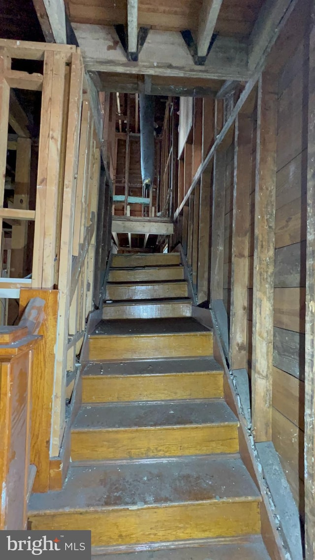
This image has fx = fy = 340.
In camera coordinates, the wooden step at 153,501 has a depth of 1.42 m.
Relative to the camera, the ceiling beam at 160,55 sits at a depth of 1.67 m.
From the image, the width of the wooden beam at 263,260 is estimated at 0.09 m.
